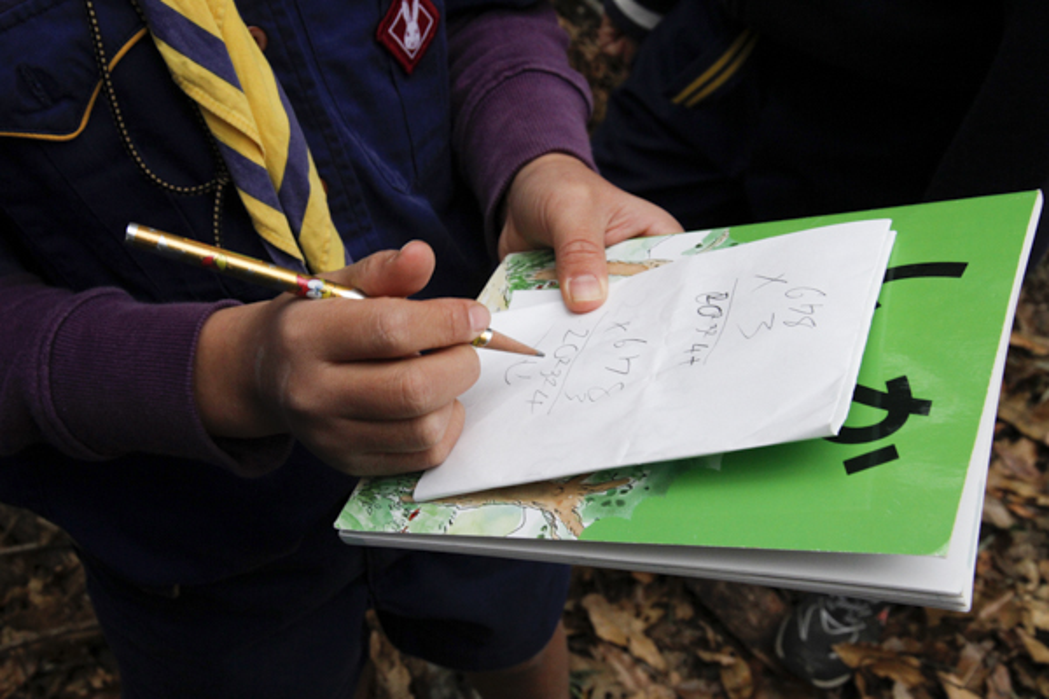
<question>The pencil @ [275, 276] width?</question>
<answer>0.6 cm</answer>
<question>Which is closer to where the photo was taken from, the white paper @ [677, 364] or the green binder cover @ [787, 481]?</question>
<answer>the green binder cover</answer>
<question>Tell me how long the green binder cover @ [787, 481] is, end to end.</question>
<answer>22.8 cm</answer>
